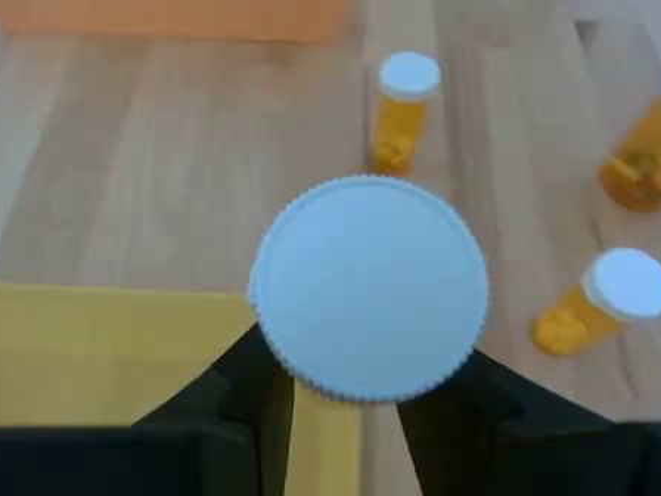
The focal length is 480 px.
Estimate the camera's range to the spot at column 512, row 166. 10.6 in
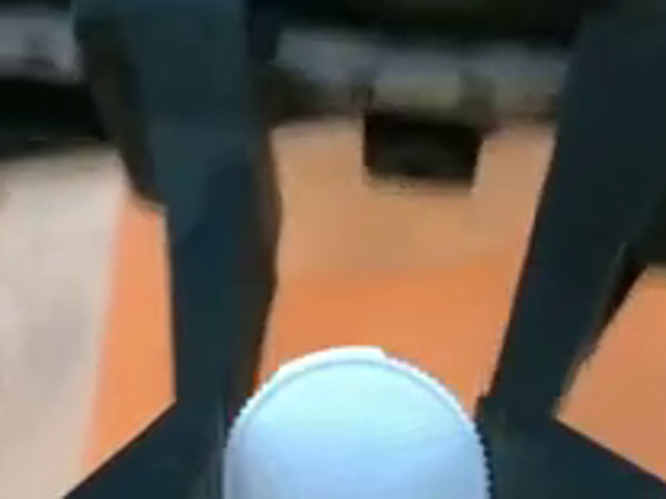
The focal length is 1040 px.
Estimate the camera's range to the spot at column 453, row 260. 18.5 in
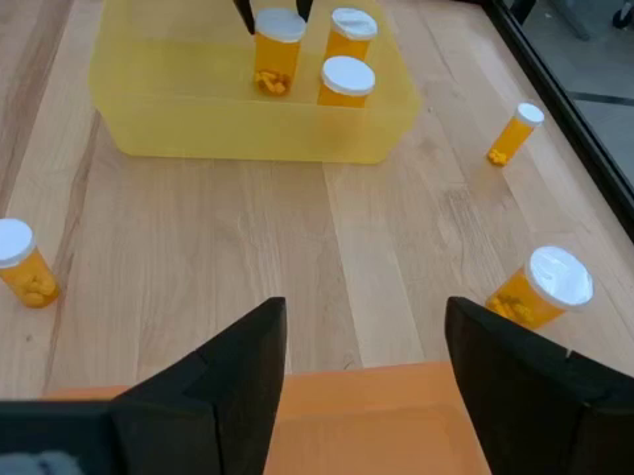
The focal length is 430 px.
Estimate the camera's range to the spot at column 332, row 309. 11.9 in
